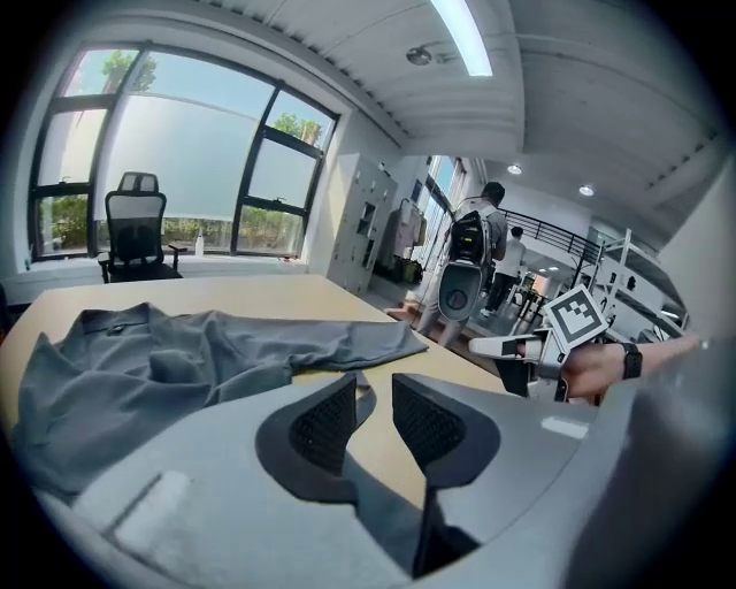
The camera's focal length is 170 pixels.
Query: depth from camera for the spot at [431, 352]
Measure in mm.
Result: It's about 416 mm away.
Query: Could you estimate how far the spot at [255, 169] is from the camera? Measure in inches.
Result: Somewhere near 58.8 in.
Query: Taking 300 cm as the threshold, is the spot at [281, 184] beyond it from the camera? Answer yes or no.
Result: No.
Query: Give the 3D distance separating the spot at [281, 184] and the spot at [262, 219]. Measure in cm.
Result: Around 48.0 cm, point to point.
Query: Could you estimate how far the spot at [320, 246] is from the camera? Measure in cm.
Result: I'd say 202.7 cm.
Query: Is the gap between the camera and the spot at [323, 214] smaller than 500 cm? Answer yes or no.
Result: Yes.
